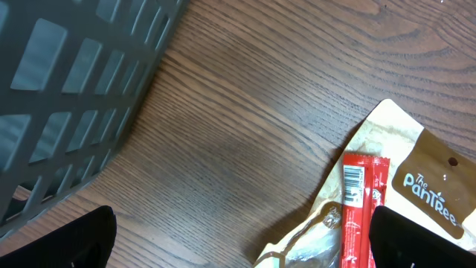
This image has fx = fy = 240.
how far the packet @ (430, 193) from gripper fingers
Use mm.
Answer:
188 mm
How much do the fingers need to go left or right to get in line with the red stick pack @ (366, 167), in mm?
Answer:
right: 103 mm
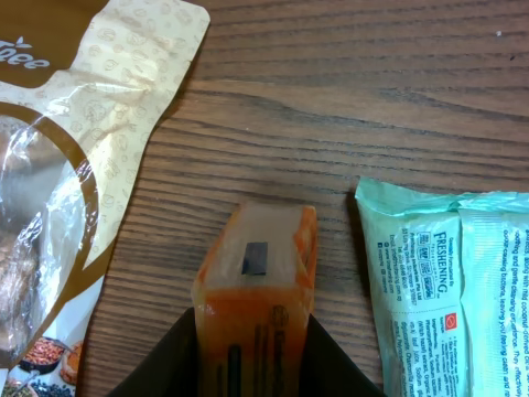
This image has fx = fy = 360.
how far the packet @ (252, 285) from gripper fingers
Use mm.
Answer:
25 mm
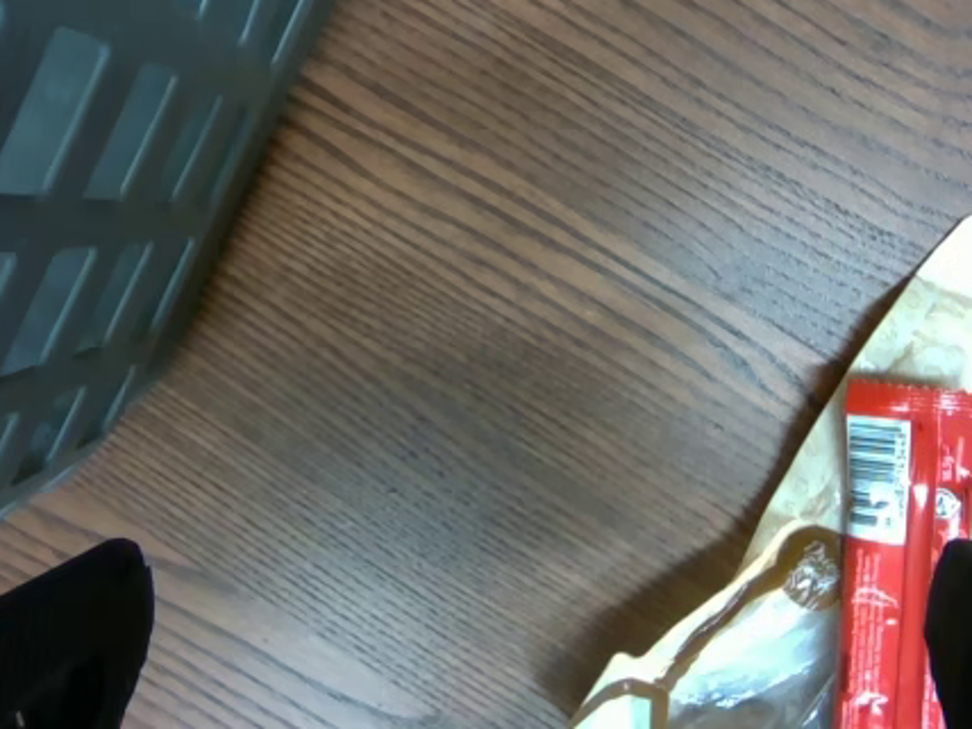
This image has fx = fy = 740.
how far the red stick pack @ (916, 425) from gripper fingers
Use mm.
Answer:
142 mm
